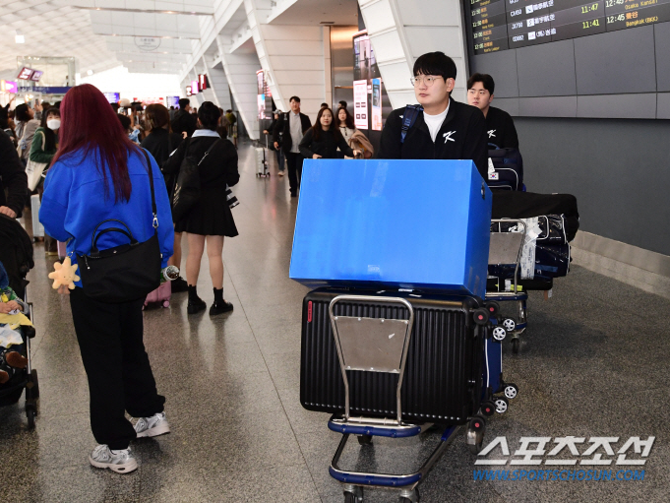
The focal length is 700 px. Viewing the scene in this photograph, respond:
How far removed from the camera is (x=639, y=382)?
4.05 meters

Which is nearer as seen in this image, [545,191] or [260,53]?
[545,191]

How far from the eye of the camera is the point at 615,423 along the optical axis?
3499 millimetres

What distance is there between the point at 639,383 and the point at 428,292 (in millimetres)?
2113

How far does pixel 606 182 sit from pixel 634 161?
1.57ft

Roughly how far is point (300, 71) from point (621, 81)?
14923mm

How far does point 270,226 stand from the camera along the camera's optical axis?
10.1 metres

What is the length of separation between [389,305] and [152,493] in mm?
1351

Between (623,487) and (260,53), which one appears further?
(260,53)

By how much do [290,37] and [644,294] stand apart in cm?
1612

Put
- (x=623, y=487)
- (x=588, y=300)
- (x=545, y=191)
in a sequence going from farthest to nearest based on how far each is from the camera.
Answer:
1. (x=545, y=191)
2. (x=588, y=300)
3. (x=623, y=487)

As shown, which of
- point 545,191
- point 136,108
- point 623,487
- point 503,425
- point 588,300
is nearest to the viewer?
point 623,487

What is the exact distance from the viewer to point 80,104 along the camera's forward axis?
9.77 feet

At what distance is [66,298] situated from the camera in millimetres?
6266

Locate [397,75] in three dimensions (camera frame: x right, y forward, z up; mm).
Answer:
(887, 9925, 2481)

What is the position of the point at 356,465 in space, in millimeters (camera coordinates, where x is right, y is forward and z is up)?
(96, 3127, -947)

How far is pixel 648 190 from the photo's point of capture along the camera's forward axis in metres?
6.50

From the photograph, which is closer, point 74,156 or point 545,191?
point 74,156

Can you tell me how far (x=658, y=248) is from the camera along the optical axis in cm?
643

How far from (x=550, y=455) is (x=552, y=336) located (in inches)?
75.0

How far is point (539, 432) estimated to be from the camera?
3.42 meters

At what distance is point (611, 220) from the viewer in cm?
709

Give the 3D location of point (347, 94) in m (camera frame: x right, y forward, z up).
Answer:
(0.35, 19.51, 4.33)
